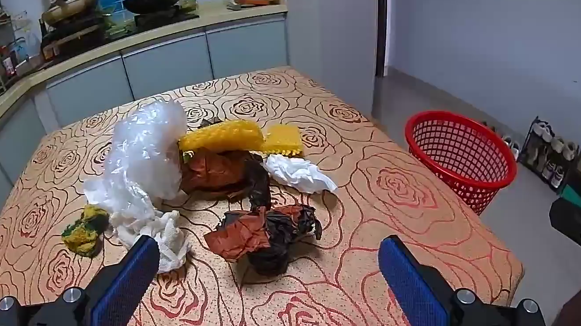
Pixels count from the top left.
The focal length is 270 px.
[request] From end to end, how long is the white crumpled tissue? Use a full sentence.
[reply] Tip to tip, the white crumpled tissue measures about 8.5 centimetres.
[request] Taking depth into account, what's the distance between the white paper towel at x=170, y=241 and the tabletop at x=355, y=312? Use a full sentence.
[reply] The direct distance between the white paper towel and the tabletop works out to 16.2 centimetres.
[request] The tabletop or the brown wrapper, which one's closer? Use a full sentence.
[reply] Depth-wise, of the brown wrapper and the tabletop, the nearer is the tabletop.
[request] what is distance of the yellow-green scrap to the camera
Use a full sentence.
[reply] In this image, the depth of the yellow-green scrap is roughly 23.5 centimetres.
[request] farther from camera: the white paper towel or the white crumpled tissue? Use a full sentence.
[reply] When the white paper towel and the white crumpled tissue are compared by camera distance, the farther is the white crumpled tissue.
